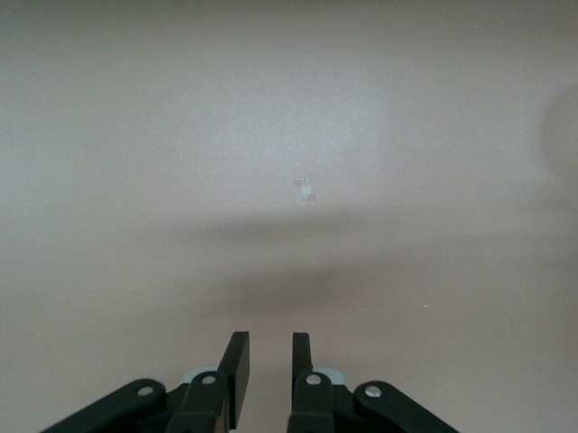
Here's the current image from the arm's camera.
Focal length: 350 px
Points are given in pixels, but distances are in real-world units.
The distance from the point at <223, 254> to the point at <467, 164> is 31.6 centimetres.
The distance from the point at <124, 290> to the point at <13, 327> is 15.4 centimetres.
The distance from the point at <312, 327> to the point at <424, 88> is 32.0 centimetres.
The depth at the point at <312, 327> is 44.9 centimetres.
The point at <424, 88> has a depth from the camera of 40.5 centimetres.
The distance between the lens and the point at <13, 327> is 44.7 centimetres.
